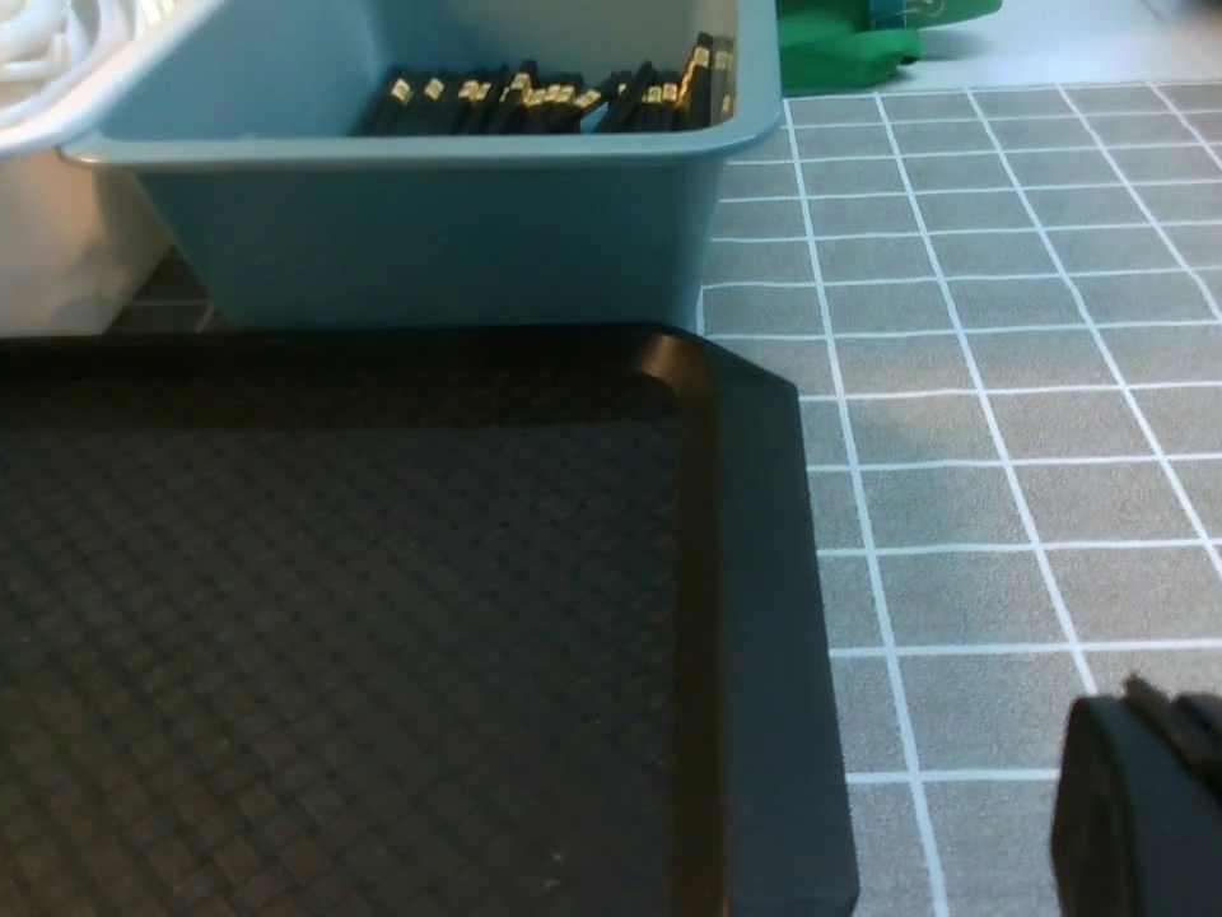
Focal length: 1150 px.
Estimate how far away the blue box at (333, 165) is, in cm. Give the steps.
Actual span ≈ 18.8 cm
Opposite edges: (92, 165), (722, 165)
Apparent span = 722 − 92 = 630 px
Depth = focal length × actual span / apparent span = 1150 × 18.8 / 630 = 34.3 cm
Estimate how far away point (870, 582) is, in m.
0.303
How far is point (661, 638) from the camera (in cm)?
28.9
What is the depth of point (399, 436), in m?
0.357
